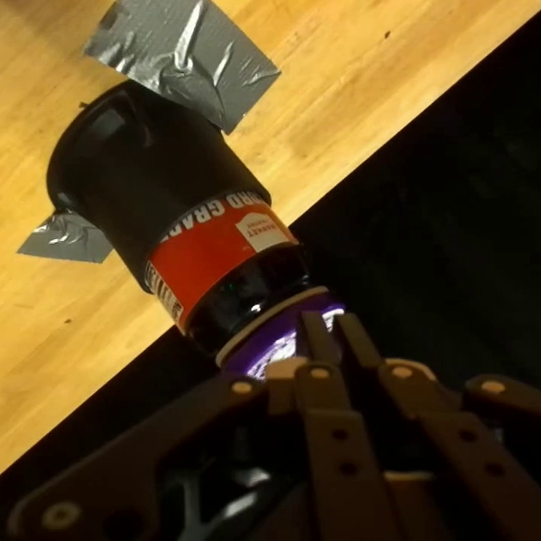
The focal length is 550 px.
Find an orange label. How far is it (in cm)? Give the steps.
Pixel: (231, 228)
Edges: (156, 294), (268, 206)
Size in pixels = √((268 - 156)² + (294 - 206)²) = 142 px
True size ≈ 6.7 cm
Depth = focal length · true size / size in pixels = 550 · 6.7 / 142 = 26.0 cm
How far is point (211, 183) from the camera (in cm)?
25.5
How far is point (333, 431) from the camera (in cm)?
9.4
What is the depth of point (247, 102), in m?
0.33
